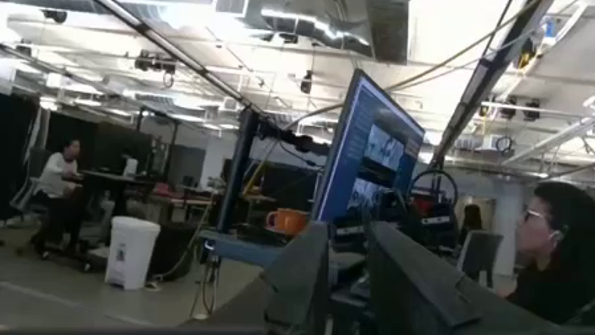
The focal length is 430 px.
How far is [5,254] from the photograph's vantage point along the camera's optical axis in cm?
429.2

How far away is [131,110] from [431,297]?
18.994 feet

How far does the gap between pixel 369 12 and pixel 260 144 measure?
7.301ft

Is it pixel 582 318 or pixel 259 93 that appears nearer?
pixel 582 318

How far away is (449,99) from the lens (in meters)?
4.64

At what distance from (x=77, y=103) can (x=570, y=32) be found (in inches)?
214.25

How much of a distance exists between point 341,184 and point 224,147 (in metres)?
4.13

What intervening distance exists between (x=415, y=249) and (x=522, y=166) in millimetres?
5388

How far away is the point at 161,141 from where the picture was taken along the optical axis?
203.03 inches

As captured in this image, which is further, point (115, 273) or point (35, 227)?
point (35, 227)

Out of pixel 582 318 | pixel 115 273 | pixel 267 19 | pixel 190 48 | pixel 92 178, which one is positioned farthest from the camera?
pixel 190 48

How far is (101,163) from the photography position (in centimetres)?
475.5

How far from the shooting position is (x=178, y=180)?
505.7 cm

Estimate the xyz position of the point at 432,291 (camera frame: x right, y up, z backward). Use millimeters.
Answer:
(22, -20, -68)

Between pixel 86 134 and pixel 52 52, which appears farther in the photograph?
pixel 52 52

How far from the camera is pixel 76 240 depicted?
14.879ft

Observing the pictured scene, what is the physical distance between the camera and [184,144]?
5187 millimetres

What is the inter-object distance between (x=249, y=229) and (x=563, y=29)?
128.66 inches

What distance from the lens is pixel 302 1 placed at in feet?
11.58

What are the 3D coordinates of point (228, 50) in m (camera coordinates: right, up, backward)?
(-0.822, 1.399, -5.161)

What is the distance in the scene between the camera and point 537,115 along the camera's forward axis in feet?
15.53

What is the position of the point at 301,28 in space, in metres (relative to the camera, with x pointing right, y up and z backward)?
(0.036, 1.175, -3.617)

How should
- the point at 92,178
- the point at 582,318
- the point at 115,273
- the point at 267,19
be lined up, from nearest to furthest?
the point at 582,318 → the point at 267,19 → the point at 115,273 → the point at 92,178
